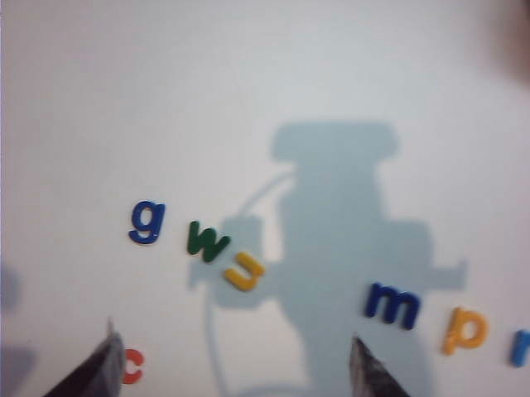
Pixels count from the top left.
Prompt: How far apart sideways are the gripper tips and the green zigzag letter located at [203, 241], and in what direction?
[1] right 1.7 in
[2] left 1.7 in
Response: 2

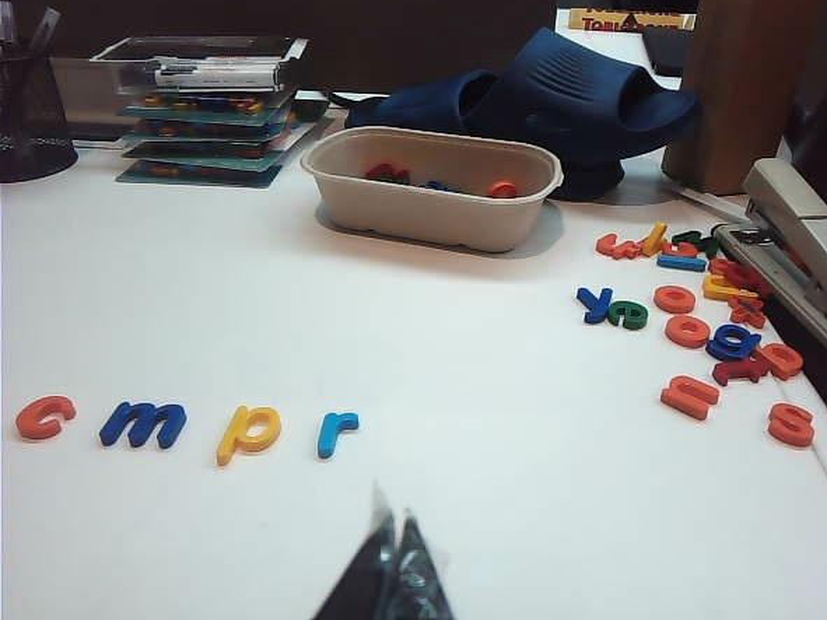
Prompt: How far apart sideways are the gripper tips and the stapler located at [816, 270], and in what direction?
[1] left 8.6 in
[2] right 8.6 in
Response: 2

